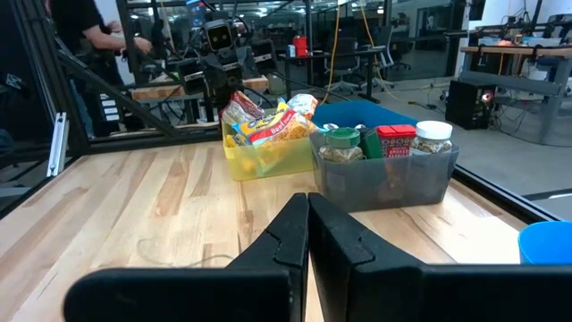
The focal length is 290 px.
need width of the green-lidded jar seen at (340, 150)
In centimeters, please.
5.4 centimeters wide.
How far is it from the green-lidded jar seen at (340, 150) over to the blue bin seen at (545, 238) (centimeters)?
About 22.9 centimeters.
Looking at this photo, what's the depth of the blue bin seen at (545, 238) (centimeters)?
Approximately 28.7 centimeters.
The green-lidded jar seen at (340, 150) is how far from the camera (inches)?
About 15.0 inches from the camera.
